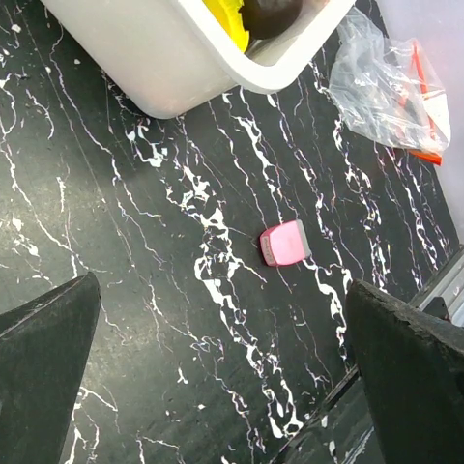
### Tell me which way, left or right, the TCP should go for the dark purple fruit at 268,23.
right

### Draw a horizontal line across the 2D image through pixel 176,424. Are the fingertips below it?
no

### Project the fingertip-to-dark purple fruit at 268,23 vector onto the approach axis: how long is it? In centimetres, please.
29.0

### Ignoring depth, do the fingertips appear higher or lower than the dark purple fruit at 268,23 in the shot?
lower

